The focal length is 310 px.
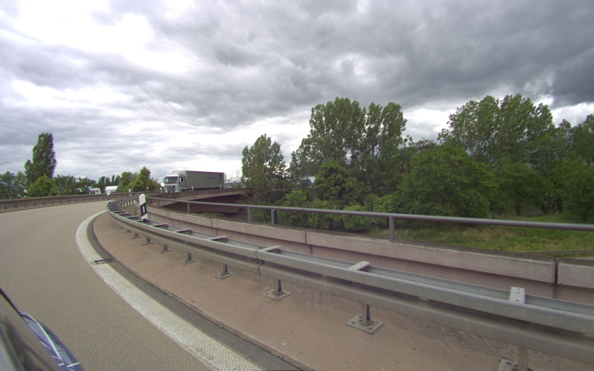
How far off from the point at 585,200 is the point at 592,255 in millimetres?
12781

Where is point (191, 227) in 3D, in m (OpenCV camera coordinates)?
(-2.68, 1.12, 8.23)

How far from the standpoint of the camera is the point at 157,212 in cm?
1039

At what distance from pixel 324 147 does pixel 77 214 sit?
41.6m

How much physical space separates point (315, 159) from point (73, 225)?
170 ft

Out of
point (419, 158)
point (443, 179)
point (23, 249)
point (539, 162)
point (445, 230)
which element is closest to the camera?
point (23, 249)

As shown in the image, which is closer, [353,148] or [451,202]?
[451,202]

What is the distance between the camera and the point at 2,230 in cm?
1157

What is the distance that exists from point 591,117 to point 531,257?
49.1 meters

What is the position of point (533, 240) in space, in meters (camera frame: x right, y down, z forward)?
(30.06, 6.83, 38.47)

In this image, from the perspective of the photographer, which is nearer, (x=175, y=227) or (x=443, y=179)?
(x=175, y=227)

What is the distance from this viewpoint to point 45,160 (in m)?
67.9

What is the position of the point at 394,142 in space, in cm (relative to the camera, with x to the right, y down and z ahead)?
(1843, -739, 5563)

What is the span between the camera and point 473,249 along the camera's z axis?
1498 inches

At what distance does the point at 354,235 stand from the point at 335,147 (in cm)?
2163

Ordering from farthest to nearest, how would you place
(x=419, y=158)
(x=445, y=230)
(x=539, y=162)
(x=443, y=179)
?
(x=539, y=162) → (x=445, y=230) → (x=419, y=158) → (x=443, y=179)

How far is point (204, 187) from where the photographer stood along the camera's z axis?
55.5 m

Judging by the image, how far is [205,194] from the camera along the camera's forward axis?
47.3 meters

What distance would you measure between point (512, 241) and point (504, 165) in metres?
18.2

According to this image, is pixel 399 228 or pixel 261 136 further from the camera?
pixel 261 136

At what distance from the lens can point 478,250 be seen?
37521mm

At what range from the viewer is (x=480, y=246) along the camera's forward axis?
38212 millimetres

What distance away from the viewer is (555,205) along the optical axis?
190 ft
